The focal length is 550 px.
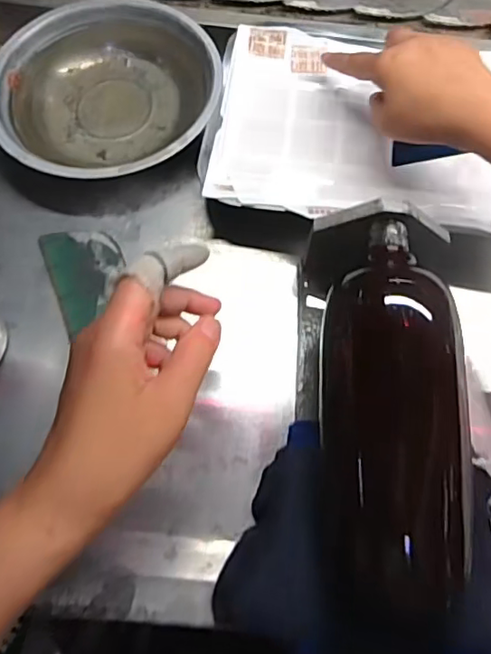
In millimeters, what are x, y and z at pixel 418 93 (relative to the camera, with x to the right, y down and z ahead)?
(115, -154, 332)

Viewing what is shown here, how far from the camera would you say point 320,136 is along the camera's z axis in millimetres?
447

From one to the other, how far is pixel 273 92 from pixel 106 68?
0.185m

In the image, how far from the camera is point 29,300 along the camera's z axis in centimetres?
46.7

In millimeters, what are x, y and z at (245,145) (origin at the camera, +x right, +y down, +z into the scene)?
(-1, -155, 447)

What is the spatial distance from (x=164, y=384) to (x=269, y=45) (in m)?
0.339

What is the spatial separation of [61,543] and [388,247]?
236mm

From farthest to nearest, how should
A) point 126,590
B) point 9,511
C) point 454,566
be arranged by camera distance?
point 126,590 → point 454,566 → point 9,511

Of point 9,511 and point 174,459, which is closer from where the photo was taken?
point 9,511

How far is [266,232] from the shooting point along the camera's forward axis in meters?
0.479

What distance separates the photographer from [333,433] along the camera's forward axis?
355 mm

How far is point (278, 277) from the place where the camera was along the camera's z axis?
55.4cm

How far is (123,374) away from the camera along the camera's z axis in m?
0.304

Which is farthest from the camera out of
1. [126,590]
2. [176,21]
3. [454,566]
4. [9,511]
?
[176,21]

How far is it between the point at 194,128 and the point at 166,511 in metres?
0.284

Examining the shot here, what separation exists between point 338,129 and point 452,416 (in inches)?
9.64

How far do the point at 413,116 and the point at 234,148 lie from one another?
162mm

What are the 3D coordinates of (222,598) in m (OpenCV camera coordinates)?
(-0.012, 0.153, 0.412)

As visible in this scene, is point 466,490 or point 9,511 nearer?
point 9,511

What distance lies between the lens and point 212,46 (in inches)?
18.65

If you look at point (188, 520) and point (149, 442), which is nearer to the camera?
point (149, 442)

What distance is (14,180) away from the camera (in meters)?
0.496

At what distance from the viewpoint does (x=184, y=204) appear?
1.618 feet
